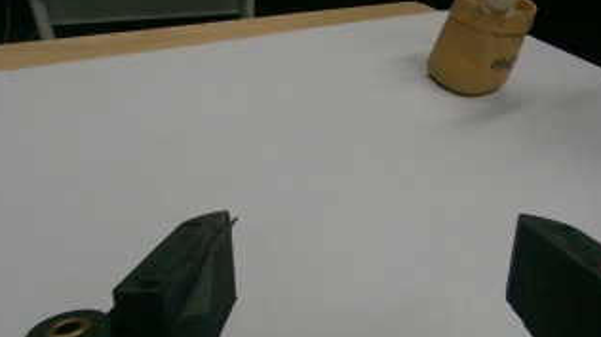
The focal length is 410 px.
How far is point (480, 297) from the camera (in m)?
0.223
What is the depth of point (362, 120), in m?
0.340
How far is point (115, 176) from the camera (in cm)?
24.9
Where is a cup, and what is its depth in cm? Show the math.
Position in the image: (478, 50)
Edges: (445, 24), (516, 56)
Span in pixels = sqrt((516 - 445)**2 + (56 - 24)**2) = 78 px
True span ~ 7.3 cm
Distance from the camera = focal length * true span / span in pixels = 410 * 7.3 / 78 = 38.4 cm
